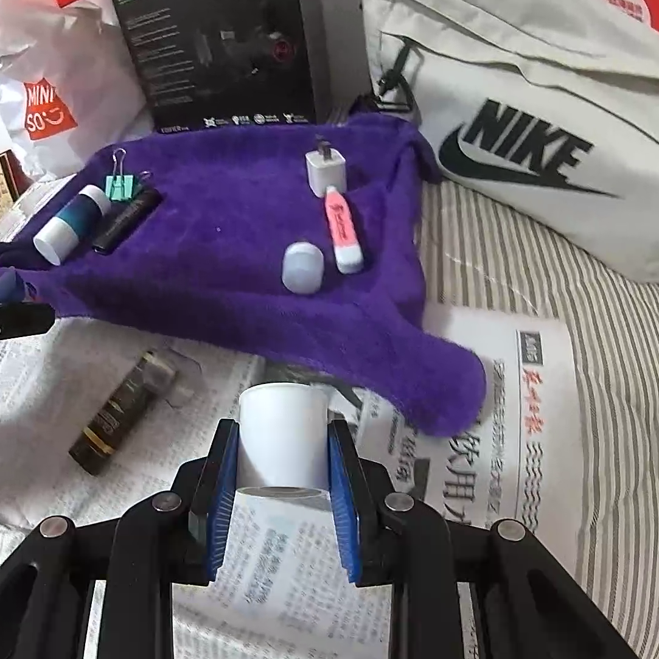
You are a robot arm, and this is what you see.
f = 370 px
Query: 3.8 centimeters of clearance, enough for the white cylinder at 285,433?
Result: yes
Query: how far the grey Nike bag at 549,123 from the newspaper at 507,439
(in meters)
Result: ~0.199 meters
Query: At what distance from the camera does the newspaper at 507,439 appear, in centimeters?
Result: About 14.9 centimeters.
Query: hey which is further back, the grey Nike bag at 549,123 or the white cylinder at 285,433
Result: The grey Nike bag is deeper.
